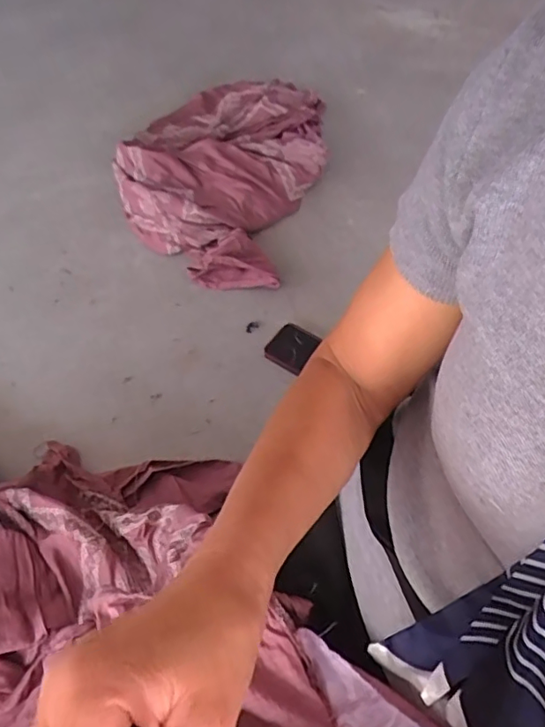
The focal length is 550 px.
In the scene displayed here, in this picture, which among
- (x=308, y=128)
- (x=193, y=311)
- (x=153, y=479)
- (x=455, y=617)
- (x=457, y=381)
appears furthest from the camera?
(x=308, y=128)

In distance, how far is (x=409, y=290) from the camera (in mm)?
302

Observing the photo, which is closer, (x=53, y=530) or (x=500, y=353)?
(x=500, y=353)

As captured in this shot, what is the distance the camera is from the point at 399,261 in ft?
0.989

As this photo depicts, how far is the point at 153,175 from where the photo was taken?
105.4cm

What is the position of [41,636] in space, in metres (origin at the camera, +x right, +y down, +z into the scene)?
(-0.239, 0.282, 0.574)

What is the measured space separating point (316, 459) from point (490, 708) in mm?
155

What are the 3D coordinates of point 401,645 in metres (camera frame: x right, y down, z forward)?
(0.078, 0.170, 0.335)

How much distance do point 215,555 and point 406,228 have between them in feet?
0.629

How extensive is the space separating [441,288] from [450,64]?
151.0 cm

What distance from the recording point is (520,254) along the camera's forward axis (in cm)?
22.3

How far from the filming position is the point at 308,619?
0.387 metres

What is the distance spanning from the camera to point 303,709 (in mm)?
350

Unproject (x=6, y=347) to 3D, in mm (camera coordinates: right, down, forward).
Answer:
(-431, -26, 901)

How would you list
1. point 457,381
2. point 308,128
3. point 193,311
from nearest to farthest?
point 457,381
point 193,311
point 308,128

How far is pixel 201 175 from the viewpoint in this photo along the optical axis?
103.6 centimetres

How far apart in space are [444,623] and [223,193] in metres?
0.919

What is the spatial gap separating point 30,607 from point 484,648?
501 mm

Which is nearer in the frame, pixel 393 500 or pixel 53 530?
pixel 393 500

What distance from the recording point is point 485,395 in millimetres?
241

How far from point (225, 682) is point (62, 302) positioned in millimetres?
894

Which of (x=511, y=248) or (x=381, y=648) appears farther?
(x=381, y=648)

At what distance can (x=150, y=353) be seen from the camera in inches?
36.27
